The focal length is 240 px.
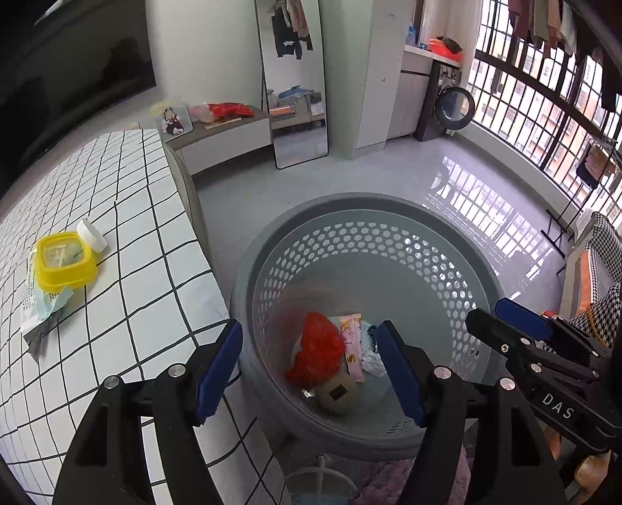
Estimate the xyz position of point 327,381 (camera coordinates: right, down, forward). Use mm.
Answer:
(25, 193, 325)

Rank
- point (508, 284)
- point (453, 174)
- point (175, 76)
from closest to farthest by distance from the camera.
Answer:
point (175, 76) < point (508, 284) < point (453, 174)

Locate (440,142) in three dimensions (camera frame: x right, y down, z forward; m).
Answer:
(1.313, -1.125, 2.019)

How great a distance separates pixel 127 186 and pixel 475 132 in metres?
2.880

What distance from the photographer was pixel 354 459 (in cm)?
11.1

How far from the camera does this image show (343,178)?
1.465m

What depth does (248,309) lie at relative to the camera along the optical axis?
0.574 ft

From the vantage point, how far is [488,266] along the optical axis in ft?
0.680

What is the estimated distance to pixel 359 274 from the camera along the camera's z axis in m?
0.345

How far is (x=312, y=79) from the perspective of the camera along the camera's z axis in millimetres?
1232

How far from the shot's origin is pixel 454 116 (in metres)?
1.778

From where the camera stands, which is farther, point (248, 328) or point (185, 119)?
point (185, 119)

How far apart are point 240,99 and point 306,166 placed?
2.059ft

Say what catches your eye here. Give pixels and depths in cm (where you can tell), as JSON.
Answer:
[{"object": "crumpled red plastic bag", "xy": [315, 350], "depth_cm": 30.1}, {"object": "squarish yellow plastic lid", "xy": [64, 259]}, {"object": "small white cap", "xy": [91, 234]}, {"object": "grey plastic laundry basket", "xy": [459, 250], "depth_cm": 23.8}]

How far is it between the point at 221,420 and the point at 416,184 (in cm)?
168.4

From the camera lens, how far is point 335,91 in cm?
132.9

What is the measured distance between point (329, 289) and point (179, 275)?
0.238m

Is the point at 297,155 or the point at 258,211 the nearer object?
the point at 258,211
